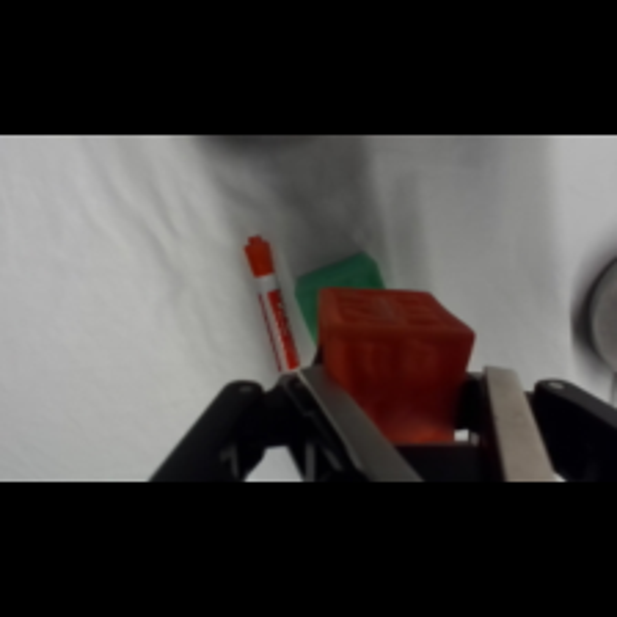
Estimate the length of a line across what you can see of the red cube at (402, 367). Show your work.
Physical size ≈ 4.9 cm
Opposite edges: (326, 367), (466, 367)
Size in the image = 466 - 326 = 140 px
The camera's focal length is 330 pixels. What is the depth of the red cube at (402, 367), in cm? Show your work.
Depth = focal length * physical size / size in the image = 330 * 4.9 / 140 = 11.6 cm
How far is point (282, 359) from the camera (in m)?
0.258
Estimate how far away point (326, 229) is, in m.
0.246
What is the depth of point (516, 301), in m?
0.259
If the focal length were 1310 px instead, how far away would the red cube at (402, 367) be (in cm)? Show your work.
Depth = focal length * physical size / size in the image = 1310 * 4.9 / 140 = 45.9 cm
